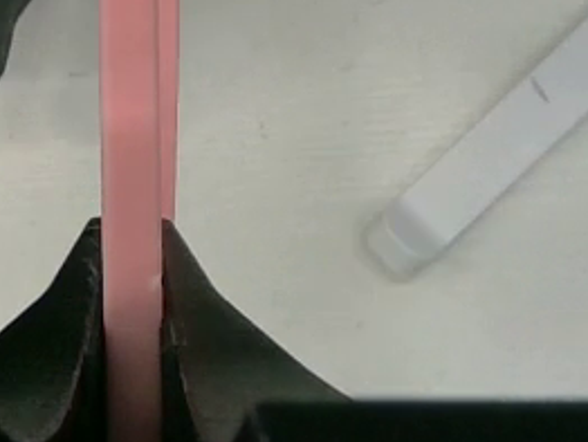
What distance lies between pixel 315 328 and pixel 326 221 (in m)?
0.049

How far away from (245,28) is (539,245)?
0.548 feet

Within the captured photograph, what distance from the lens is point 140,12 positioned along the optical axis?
9.8cm

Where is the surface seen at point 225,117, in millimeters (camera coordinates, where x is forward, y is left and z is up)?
(428, 33, 50)

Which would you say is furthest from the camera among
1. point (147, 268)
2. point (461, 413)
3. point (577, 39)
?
point (577, 39)

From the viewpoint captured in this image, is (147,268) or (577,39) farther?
(577,39)

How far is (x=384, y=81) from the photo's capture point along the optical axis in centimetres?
42.5

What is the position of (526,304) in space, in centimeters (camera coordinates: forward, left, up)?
(41.6, -10.0, -3.5)

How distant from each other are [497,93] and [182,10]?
0.154 metres

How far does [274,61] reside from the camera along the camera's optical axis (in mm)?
428

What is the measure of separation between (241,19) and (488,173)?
13.7cm

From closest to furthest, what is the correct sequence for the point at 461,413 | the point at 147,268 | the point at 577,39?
the point at 461,413
the point at 147,268
the point at 577,39

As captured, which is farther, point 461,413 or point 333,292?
point 333,292

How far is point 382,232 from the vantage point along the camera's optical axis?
396 millimetres

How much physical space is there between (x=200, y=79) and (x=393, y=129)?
0.095m

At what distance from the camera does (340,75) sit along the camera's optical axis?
0.426 m

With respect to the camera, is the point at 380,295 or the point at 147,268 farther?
the point at 380,295

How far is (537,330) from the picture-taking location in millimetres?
415

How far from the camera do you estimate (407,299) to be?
419 millimetres

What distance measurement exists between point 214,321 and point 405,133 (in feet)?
1.087

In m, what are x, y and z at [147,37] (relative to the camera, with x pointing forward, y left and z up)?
(0.099, 0.017, 0.021)

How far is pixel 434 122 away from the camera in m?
0.422

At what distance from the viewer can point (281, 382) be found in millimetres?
85
